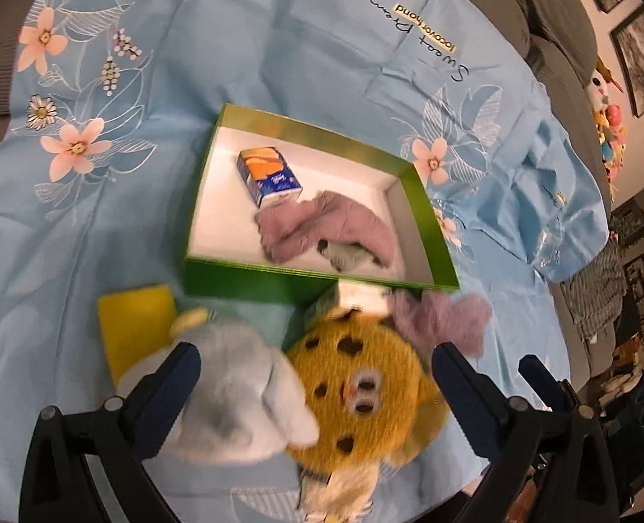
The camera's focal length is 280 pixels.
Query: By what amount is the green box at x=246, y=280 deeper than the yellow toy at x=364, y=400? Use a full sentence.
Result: Seen from the camera, the green box at x=246, y=280 lies further off than the yellow toy at x=364, y=400 by about 3.1 cm.
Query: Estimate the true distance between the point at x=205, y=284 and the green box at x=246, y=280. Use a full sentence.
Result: The distance from the point at x=205, y=284 to the green box at x=246, y=280 is 3.4 cm.
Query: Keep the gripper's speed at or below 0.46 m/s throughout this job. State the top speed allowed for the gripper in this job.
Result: The top speed allowed is 0.46 m/s.
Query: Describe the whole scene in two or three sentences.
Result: An open green box with a white interior sits on a light blue cloth printed with flowers, holding a small blue carton and some soft pinkish and grey items. Plush toys, including a grey one and a spotted yellow one, lie in front of it near a flat yellow object and the black gripper jaws. A dark sofa and some colourful toys are visible in the background on the right.
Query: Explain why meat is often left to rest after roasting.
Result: Resting helps the meat hold on to its juices when it is sliced.
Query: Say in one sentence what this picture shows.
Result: It shows a gripper's view of an open green box and several plush toys on a blue floral cloth.
